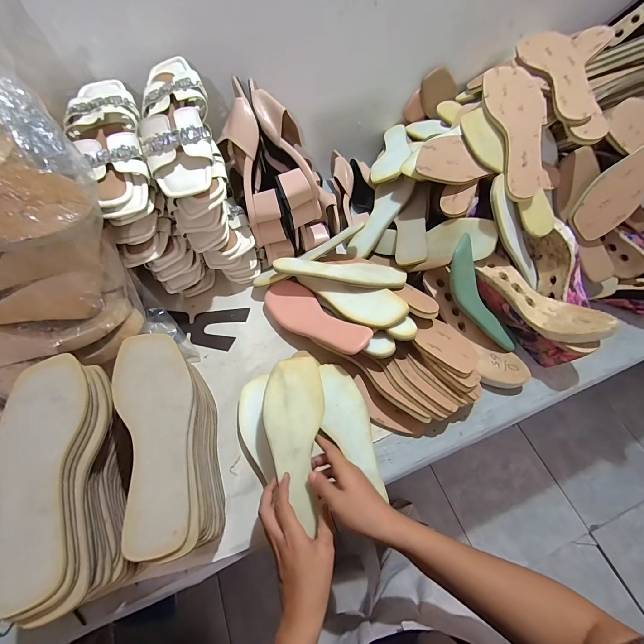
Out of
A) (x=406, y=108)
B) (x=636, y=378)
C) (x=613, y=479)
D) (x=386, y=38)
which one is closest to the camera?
(x=386, y=38)

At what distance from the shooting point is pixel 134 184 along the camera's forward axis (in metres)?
0.448

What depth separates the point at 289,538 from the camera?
1.159ft

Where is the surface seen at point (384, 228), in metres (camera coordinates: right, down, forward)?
(0.128, -0.190, 0.651)

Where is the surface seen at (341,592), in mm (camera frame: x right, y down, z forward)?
(46, 631, 744)

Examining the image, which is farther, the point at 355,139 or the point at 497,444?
the point at 497,444

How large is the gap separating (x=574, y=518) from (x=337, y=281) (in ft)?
3.992

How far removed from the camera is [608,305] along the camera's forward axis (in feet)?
2.069

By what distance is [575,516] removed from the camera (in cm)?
107.8

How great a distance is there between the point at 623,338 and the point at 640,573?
0.959m

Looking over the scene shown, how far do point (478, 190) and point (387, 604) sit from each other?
68.4cm

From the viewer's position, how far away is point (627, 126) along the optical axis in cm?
53.0

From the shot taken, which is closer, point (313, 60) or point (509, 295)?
point (509, 295)

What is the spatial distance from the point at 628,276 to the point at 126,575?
923 mm

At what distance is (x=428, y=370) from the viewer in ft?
1.692

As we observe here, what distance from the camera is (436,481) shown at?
113.5cm

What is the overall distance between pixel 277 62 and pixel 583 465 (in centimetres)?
155.7

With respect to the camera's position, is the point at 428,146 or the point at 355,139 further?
the point at 355,139

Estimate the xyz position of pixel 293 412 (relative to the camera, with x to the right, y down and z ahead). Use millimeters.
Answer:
(-39, 126, 445)

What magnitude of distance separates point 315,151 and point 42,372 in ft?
2.219

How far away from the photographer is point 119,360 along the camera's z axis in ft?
1.276

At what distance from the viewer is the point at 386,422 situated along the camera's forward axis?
20.47 inches

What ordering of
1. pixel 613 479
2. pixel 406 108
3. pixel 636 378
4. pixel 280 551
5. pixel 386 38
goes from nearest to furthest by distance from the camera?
1. pixel 280 551
2. pixel 386 38
3. pixel 406 108
4. pixel 613 479
5. pixel 636 378
